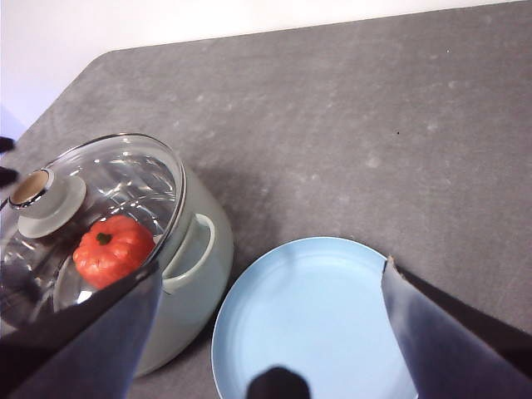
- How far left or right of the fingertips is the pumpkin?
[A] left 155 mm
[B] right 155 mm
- A
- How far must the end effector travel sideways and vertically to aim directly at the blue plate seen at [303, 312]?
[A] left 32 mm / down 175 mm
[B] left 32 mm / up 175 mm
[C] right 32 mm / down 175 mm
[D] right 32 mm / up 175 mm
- C
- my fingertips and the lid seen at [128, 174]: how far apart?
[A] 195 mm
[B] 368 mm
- B
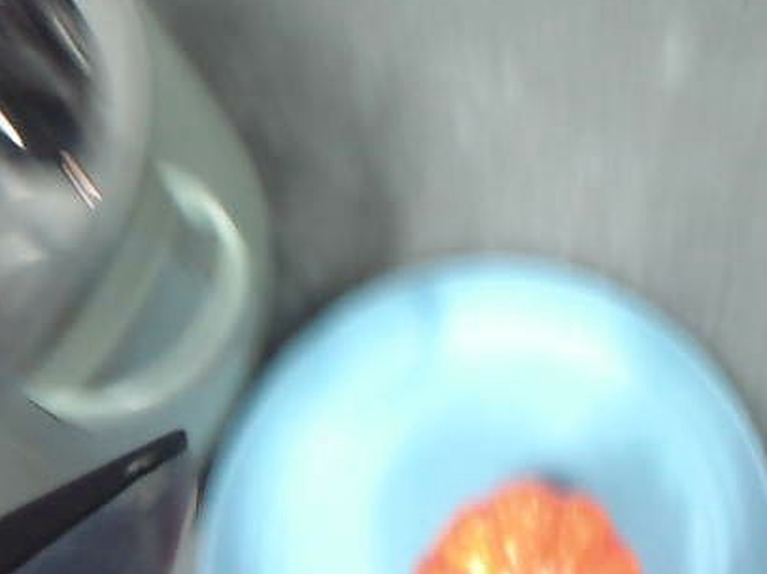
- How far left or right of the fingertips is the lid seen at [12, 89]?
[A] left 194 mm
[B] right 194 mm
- A
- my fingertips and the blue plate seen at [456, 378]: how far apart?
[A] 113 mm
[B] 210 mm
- B
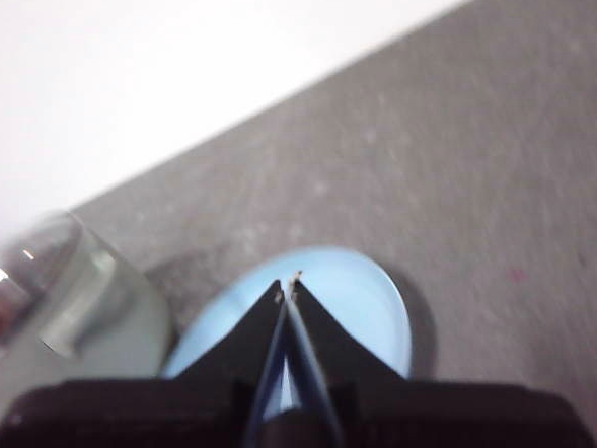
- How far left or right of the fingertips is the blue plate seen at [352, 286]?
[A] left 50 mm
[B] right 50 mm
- B
